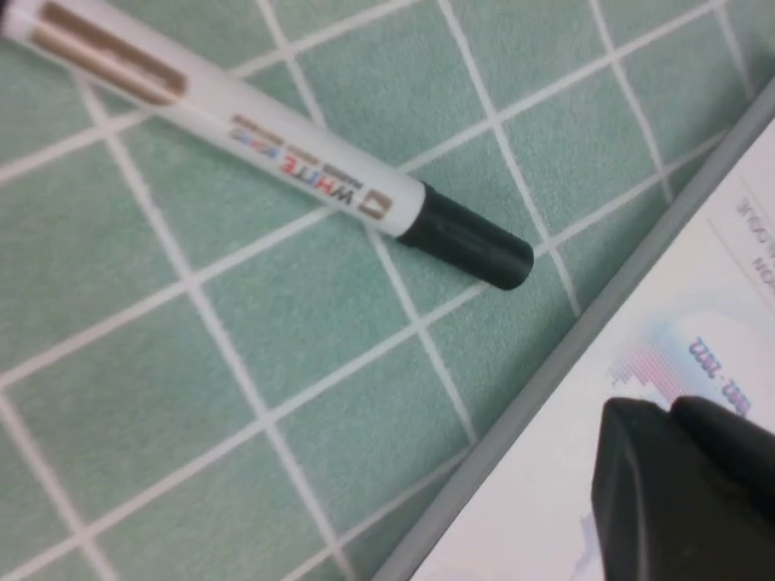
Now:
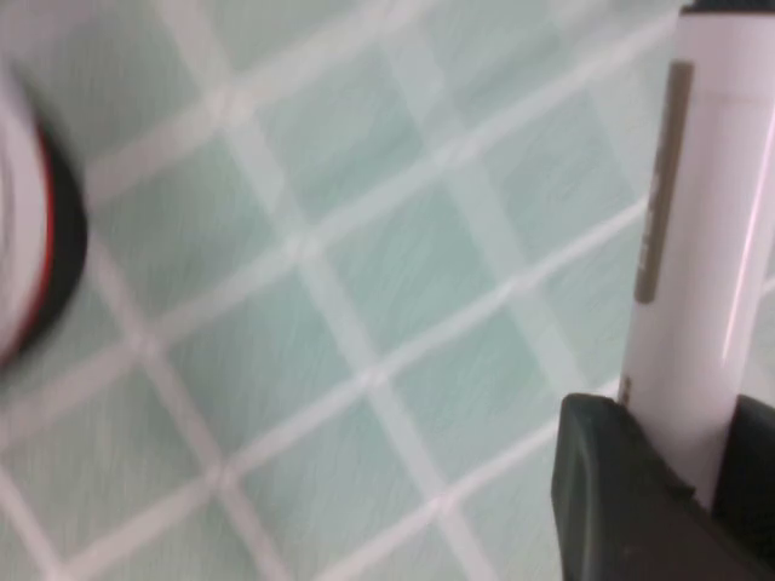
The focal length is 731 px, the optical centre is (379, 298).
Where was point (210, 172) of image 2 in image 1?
out of view
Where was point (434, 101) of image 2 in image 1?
out of view
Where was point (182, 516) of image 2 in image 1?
[51, 158]
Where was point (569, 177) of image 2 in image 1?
out of view
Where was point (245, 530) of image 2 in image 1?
[130, 187]
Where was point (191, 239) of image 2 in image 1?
out of view
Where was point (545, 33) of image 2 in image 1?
out of view
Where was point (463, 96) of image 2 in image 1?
out of view
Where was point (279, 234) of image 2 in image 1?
out of view
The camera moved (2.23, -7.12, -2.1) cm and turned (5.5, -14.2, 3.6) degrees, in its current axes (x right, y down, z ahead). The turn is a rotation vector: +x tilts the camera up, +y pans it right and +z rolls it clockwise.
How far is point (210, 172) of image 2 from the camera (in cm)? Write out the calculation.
Match in image 1: out of view, so can't triangulate
Estimated depth ≈ 20.5 cm
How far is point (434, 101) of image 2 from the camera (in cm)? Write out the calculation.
Match in image 1: out of view, so can't triangulate
Estimated depth ≈ 21.5 cm
